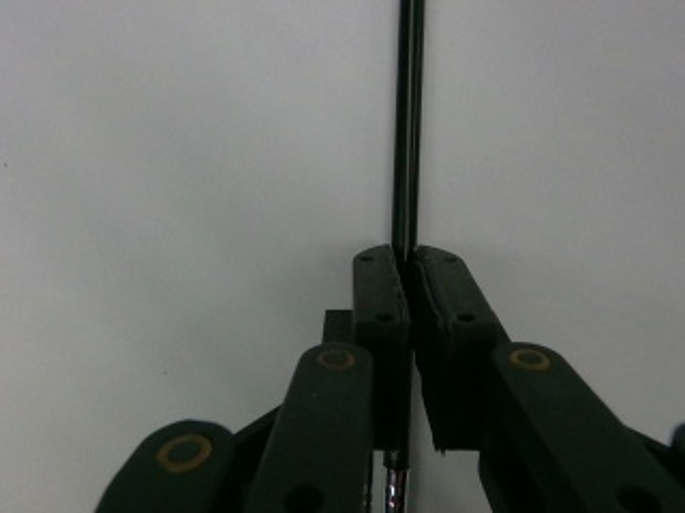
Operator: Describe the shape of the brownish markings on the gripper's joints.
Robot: They are small rings.
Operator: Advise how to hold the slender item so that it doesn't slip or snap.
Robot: Grip it gently but firmly.
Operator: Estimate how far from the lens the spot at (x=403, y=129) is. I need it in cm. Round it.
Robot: Roughly 11 cm from the viewpoint.
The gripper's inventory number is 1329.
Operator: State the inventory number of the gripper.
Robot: 1329
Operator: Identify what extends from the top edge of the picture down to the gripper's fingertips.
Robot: It is a thin, glossy black rod, possibly the handle of some tool.
